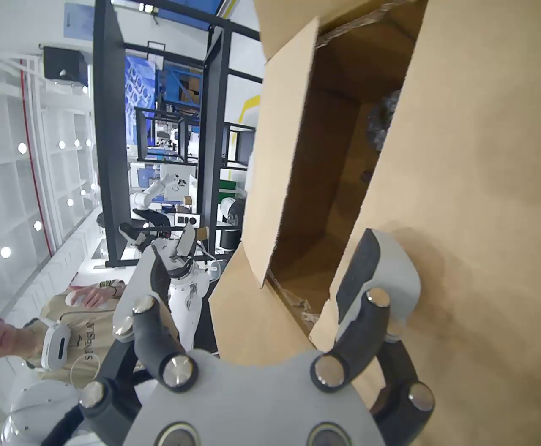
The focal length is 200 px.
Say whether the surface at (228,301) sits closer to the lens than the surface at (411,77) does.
No
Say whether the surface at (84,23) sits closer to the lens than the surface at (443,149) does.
No
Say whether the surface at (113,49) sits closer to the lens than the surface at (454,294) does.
No
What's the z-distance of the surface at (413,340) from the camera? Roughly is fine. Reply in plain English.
The estimated depth of the surface at (413,340) from the camera is 4 inches.
